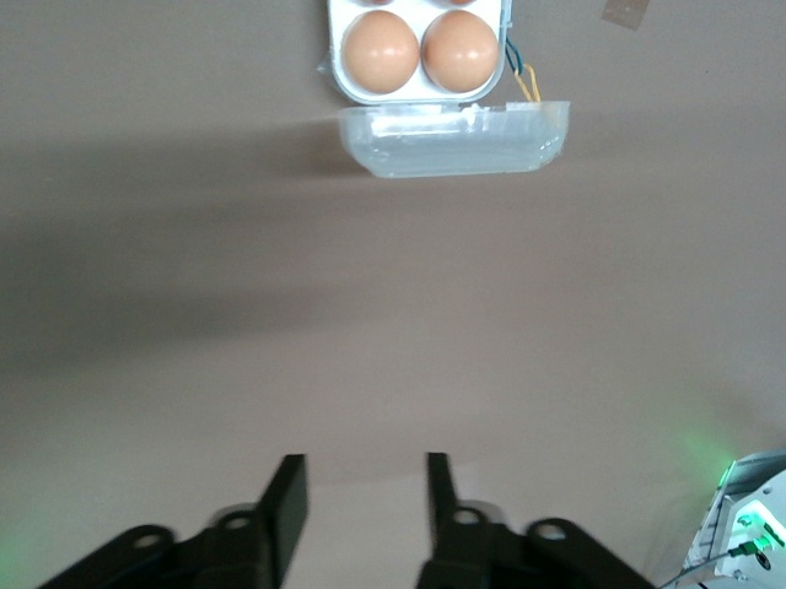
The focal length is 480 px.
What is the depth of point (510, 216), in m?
0.366
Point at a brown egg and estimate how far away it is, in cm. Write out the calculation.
Position in the image: (381, 54)
Opposite edges: (349, 31), (412, 73)
Size in the image = √((412 − 349)² + (73 − 31)²) = 76 px
Real size ≈ 3.9 cm
Depth = focal length × real size ÷ size in the image = 480 × 3.9 ÷ 76 = 24.6 cm
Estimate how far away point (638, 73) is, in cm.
33.2
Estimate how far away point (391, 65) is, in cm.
25.1
